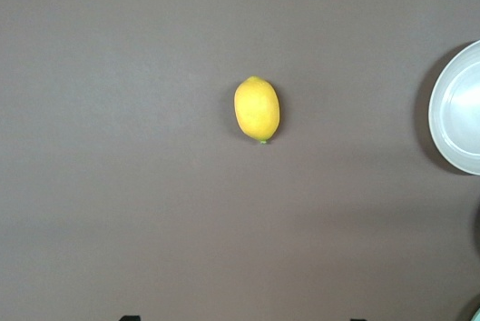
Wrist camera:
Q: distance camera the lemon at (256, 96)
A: It's 47.3 cm away.
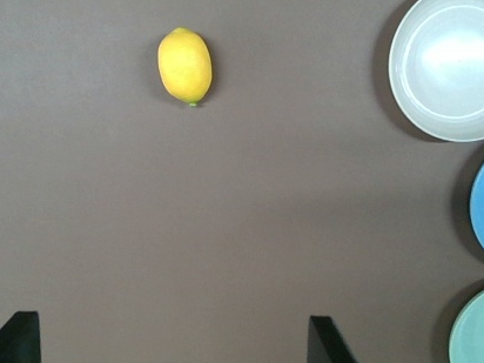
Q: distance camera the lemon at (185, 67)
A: It's 52.3 cm away.
